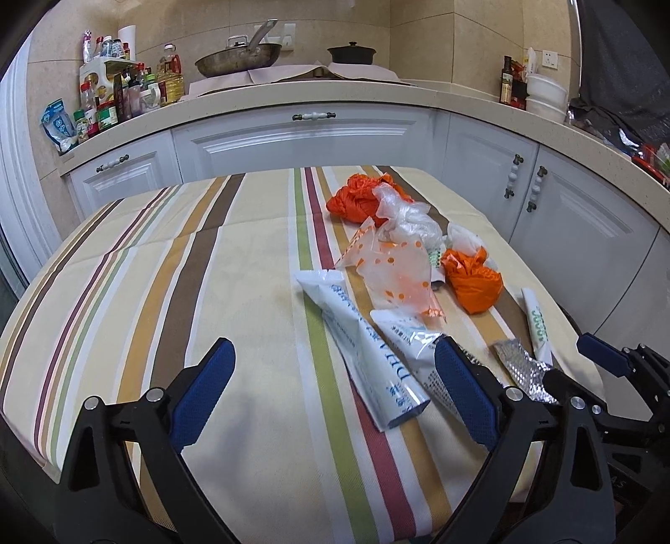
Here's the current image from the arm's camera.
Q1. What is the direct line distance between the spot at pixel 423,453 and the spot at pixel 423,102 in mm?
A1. roughly 855 mm

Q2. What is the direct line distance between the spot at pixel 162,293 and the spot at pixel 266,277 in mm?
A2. roughly 109 mm

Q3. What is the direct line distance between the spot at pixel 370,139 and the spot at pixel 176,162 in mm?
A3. roughly 571 mm

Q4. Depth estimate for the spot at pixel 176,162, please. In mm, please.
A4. It's 568 mm away.

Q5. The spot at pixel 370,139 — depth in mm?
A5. It's roughly 711 mm from the lens.

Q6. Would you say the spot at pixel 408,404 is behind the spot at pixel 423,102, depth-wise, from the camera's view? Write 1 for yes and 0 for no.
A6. 0

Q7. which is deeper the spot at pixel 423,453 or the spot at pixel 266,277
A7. The spot at pixel 266,277 lies farther out.

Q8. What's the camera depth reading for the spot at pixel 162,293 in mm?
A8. Around 211 mm.

